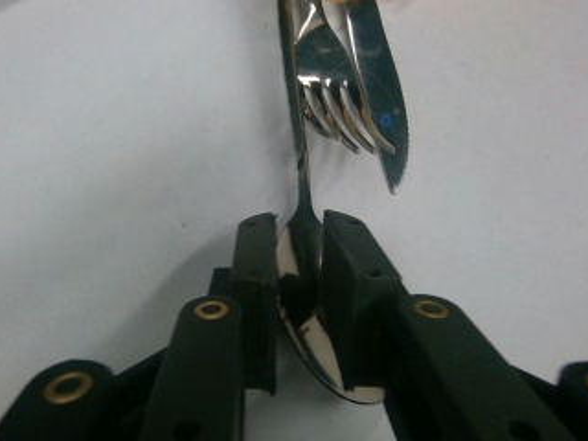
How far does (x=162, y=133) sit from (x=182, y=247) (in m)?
0.039

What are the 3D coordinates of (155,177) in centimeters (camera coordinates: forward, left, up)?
(12.0, 4.3, 1.3)

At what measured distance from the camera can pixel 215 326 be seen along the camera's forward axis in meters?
0.065

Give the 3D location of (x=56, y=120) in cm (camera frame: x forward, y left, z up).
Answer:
(12.1, 7.6, 3.2)

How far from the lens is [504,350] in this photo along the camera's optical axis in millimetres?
120

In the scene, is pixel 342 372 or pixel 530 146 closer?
pixel 342 372

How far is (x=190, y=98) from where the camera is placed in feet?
0.433

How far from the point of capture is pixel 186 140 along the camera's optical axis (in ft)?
0.414

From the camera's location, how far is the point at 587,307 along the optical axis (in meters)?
0.130

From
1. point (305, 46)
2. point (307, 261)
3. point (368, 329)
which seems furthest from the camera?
point (305, 46)

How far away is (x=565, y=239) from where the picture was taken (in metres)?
0.137

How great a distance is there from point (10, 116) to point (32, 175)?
23mm

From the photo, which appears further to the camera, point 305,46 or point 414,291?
point 305,46

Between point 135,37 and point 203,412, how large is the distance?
134mm

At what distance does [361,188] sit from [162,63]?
81 millimetres

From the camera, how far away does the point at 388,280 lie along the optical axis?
75mm

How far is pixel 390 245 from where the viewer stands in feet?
0.411

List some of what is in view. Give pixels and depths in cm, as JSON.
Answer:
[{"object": "white table", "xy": [56, 184], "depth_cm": 11.3}, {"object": "serrated knife", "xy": [377, 101], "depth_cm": 14.0}, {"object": "fork", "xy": [333, 105], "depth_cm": 13.7}, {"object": "spoon", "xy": [305, 276], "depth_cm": 9.6}]
